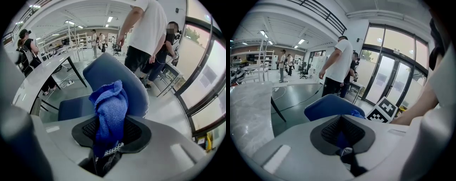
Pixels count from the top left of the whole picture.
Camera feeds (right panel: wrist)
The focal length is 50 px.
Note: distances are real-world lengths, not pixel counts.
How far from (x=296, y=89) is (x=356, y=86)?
207.6cm

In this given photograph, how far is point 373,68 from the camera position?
2.155 m

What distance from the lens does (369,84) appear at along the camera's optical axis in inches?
91.19

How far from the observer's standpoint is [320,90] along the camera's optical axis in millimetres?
2163

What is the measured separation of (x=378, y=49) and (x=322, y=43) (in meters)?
3.724

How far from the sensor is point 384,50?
5.554 feet

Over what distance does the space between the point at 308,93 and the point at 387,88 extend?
10.300ft

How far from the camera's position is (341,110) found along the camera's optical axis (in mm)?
324

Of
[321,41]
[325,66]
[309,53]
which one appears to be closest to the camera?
[325,66]

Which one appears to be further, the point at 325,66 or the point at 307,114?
the point at 325,66

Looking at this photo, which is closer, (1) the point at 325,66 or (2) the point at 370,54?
(1) the point at 325,66

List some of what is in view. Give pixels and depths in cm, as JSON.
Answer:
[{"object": "backrest", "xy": [330, 106], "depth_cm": 34.0}]

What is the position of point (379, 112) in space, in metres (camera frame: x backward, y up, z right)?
(-0.124, -0.063, 0.106)

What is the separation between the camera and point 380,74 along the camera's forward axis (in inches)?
79.52

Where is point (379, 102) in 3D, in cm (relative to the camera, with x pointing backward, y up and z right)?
(-14.2, -3.9, 11.7)

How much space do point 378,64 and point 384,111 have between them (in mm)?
2713

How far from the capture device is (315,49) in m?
4.069

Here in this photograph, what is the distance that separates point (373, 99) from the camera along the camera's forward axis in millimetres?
2312
